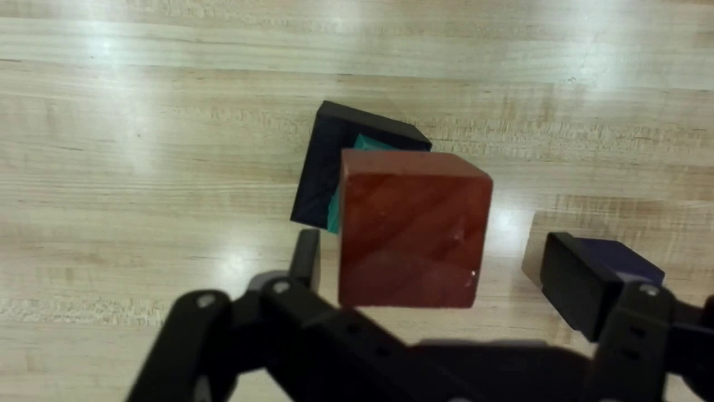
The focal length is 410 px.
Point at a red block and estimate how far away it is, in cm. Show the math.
Location: (415, 194)
Opposite edges: (340, 227), (485, 230)
Size in pixels = √((485 − 340)² + (230 − 227)²) = 145 px
True size ≈ 4.9 cm
Distance from the camera = focal length × true size ÷ size in pixels = 410 × 4.9 ÷ 145 = 13.9 cm
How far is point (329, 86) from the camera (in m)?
0.281
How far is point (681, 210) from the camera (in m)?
0.308
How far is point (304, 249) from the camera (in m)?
0.137
